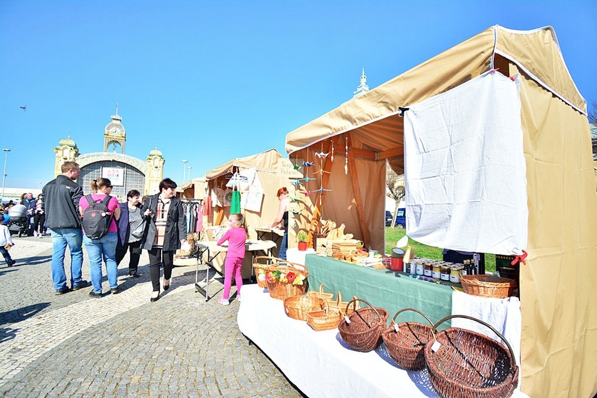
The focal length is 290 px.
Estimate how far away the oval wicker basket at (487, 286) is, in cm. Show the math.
Edges: (460, 282), (515, 286)
Actual size ~ 34.5 cm
Size in the image = sqrt((515 - 460)**2 + (286 - 282)**2) = 55 px
Distance from the camera = focal length * actual size / size in the image = 290 * 34.5 / 55 = 181.9 cm
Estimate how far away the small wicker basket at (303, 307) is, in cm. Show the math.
Edges: (283, 306), (319, 306)
Actual size ~ 32.8 cm
Size in the image = 319 - 283 = 36 px
Distance from the camera = focal length * actual size / size in the image = 290 * 32.8 / 36 = 264.2 cm
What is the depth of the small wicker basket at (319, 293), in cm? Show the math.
Edges: (307, 291), (333, 296)
Actual size ~ 25.9 cm
Size in the image = sqrt((333 - 307)**2 + (296 - 291)**2) = 26 px
Distance from the camera = focal length * actual size / size in the image = 290 * 25.9 / 26 = 288.9 cm
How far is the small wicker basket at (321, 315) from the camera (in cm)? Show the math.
Edges: (306, 315), (340, 315)
Actual size ~ 27.8 cm
Size in the image = 340 - 306 = 34 px
Distance from the camera = focal length * actual size / size in the image = 290 * 27.8 / 34 = 237.1 cm
